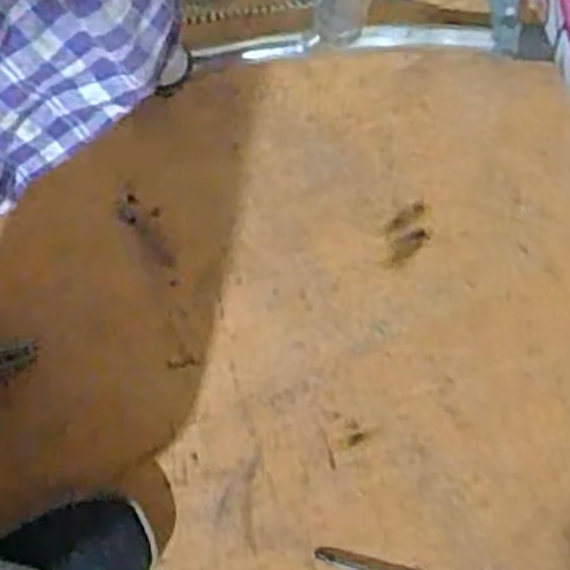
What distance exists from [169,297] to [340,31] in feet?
0.785

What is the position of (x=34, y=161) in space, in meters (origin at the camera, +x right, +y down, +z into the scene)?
(-0.070, -0.035, 0.249)

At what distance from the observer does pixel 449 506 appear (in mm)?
671

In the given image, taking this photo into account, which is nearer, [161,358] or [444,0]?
[161,358]

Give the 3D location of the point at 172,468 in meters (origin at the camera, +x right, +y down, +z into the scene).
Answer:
(-0.083, 0.135, 0.662)

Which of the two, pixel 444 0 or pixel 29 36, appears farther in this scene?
pixel 444 0

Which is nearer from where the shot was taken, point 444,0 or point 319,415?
point 319,415

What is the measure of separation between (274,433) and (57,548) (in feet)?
0.569

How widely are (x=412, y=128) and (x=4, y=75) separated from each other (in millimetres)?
555

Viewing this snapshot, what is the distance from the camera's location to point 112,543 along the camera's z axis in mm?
622

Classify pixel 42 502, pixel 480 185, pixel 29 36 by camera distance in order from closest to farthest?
pixel 29 36
pixel 42 502
pixel 480 185

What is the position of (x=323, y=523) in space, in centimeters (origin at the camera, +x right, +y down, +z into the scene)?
(2.7, 17.5, 66.2)

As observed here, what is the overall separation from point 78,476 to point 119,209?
0.209 meters

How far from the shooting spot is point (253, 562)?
64.9cm

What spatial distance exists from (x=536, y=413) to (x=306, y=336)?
7.26 inches

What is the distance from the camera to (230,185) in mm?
717

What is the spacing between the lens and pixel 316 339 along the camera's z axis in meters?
0.692

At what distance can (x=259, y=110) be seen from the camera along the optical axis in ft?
2.404

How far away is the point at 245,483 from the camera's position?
2.156ft

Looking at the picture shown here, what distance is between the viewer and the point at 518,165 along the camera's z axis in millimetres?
734

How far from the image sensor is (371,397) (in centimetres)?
68.5

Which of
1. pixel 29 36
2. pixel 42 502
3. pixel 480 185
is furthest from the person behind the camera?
pixel 480 185

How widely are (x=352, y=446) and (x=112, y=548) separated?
188 mm
